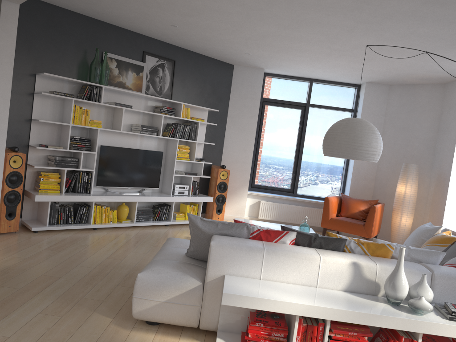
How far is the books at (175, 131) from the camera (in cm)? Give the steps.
Opposite edges: (175, 123), (174, 138)
Actual span ≈ 24.8 cm
Apparent span = √((175 - 174)² + (138 - 123)²) = 15 px
Focal length ≈ 390 px
Depth = focal length × actual span / apparent span = 390 × 24.8 / 15 = 644.8 cm
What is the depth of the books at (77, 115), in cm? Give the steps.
Opposite edges: (77, 106), (76, 124)
Actual span ≈ 25.2 cm
Apparent span = √((77 - 76)² + (124 - 106)²) = 18 px
Depth = focal length × actual span / apparent span = 390 × 25.2 / 18 = 546.0 cm
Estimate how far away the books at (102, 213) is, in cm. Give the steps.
Opposite edges: (103, 205), (102, 223)
Actual span ≈ 26.5 cm
Apparent span = √((103 - 102)² + (223 - 205)²) = 18 px
Depth = focal length × actual span / apparent span = 390 × 26.5 / 18 = 574.2 cm
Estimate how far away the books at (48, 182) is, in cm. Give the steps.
Opposite edges: (36, 182), (59, 183)
Actual span ≈ 31.7 cm
Apparent span = √((59 - 36)² + (183 - 182)²) = 23 px
Depth = focal length × actual span / apparent span = 390 × 31.7 / 23 = 537.5 cm
